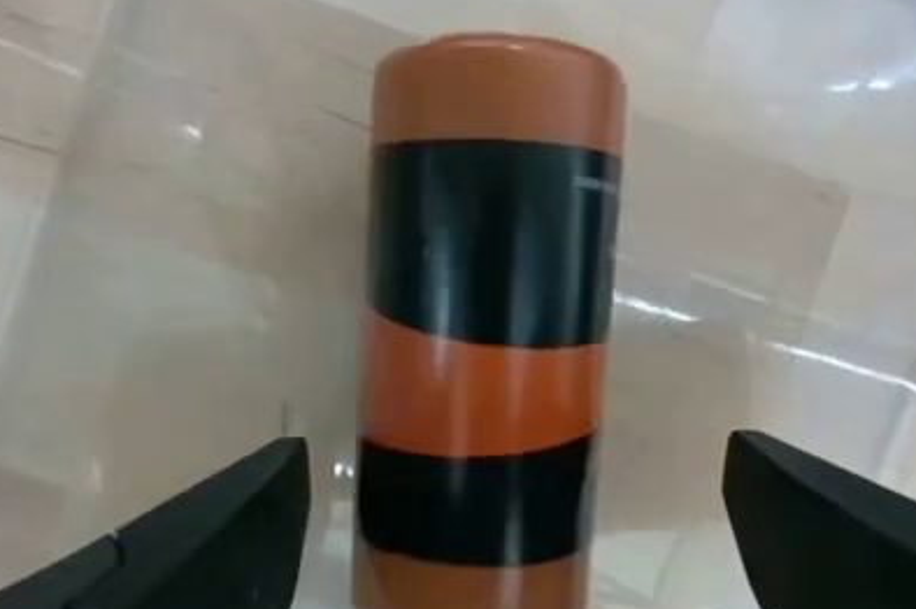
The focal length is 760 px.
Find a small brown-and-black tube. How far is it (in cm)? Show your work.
Pixel: (501, 108)
Endpoints: (365, 341), (602, 351)
Size in pixels = √((602 − 365)² + (351 − 341)²) = 237 px
True size ≈ 3.0 cm
Distance from the camera = focal length × true size ÷ size in pixels = 760 × 3.0 ÷ 237 = 9.6 cm
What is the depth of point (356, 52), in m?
0.118
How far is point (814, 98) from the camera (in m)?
0.123
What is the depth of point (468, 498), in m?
0.090
